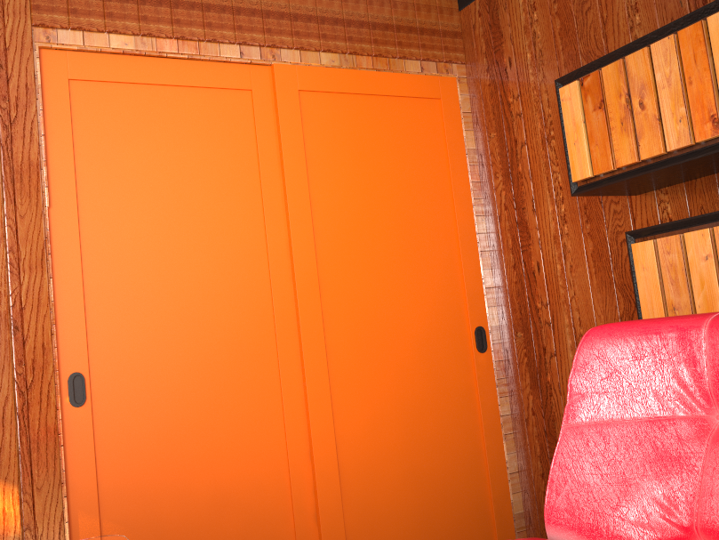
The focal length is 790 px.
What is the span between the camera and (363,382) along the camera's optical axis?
120 inches

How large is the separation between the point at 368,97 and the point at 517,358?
124 centimetres

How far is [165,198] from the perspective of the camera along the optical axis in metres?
2.81

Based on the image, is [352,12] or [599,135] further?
[352,12]

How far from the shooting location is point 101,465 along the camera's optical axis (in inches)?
102

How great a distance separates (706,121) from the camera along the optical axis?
205 centimetres

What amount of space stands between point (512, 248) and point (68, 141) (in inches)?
69.2

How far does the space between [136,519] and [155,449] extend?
22 centimetres

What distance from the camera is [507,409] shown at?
10.9 ft

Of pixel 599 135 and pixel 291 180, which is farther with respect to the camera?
pixel 291 180

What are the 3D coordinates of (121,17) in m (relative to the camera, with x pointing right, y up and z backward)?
(-0.84, 0.89, -2.76)

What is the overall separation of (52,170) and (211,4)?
0.86 metres

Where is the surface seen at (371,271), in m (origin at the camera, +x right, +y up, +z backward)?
(0.05, -0.01, -3.13)

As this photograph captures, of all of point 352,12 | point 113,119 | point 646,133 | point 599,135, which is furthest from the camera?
point 352,12

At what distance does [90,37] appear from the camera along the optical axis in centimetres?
271

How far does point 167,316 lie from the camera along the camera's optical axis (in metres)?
2.76

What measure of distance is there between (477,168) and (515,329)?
720 millimetres

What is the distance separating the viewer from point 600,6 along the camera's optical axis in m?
2.76

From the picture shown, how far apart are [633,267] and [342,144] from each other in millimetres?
1297

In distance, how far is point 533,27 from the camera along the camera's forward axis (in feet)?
10.1

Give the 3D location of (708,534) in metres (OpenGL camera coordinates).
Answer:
(0.51, -0.39, -1.16)

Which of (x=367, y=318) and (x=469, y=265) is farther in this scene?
(x=469, y=265)

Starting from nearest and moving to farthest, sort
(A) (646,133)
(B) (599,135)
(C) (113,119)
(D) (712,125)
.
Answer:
1. (D) (712,125)
2. (A) (646,133)
3. (B) (599,135)
4. (C) (113,119)
